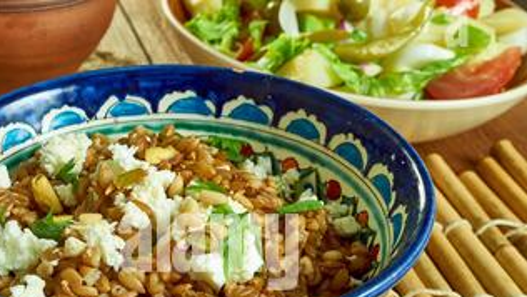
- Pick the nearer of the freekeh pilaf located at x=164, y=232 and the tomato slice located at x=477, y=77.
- the freekeh pilaf
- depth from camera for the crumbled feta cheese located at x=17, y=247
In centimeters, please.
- 45.3cm
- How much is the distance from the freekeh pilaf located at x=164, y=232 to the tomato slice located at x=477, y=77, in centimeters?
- 23.8cm
